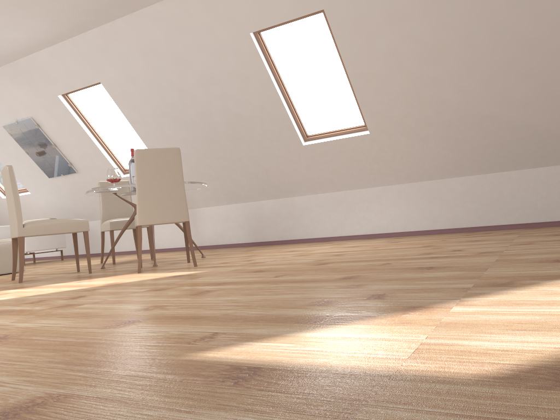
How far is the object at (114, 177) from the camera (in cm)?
457.3
